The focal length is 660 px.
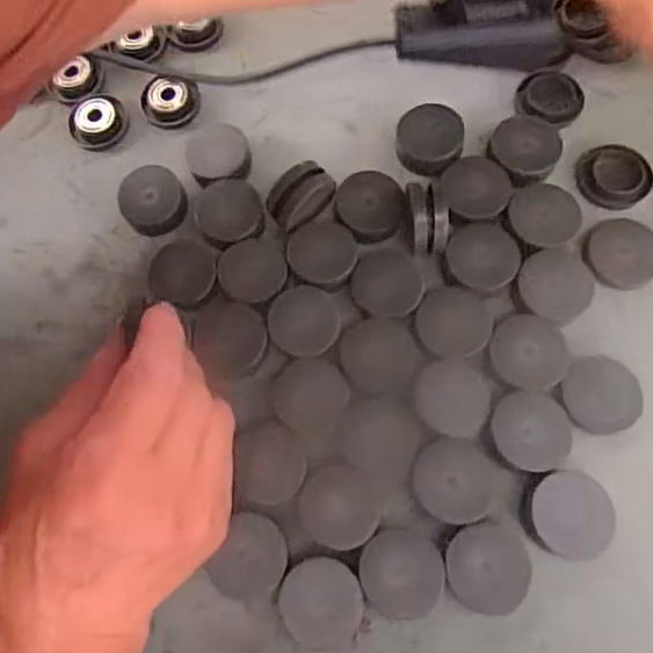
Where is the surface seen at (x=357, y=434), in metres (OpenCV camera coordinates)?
(0.013, 0.045, 0.290)

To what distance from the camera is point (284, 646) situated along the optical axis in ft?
0.94

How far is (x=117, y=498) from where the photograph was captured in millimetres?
207

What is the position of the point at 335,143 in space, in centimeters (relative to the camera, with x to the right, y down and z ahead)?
(0.5, -9.7, 34.3)

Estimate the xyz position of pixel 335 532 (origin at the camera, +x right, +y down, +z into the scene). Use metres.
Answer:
(0.003, 0.083, 0.280)

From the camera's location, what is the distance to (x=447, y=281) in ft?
1.02

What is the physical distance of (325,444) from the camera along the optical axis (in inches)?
11.33

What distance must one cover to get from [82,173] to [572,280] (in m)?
0.25

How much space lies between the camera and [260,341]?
0.30 m

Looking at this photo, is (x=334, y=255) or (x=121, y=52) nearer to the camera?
(x=334, y=255)

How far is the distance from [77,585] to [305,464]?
103mm

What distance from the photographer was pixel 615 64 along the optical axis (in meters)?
0.35

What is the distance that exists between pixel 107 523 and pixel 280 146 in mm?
216

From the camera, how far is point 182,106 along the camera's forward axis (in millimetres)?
347

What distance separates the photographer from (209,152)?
33.3 centimetres

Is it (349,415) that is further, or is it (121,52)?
(121,52)

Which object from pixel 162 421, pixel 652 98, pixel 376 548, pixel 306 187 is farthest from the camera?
pixel 652 98

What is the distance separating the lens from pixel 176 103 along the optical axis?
0.35 metres

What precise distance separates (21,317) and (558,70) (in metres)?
0.31

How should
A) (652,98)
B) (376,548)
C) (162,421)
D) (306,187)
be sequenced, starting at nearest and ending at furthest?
(162,421)
(376,548)
(306,187)
(652,98)

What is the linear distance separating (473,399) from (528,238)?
0.08 meters

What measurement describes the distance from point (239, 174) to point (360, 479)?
15.8 cm
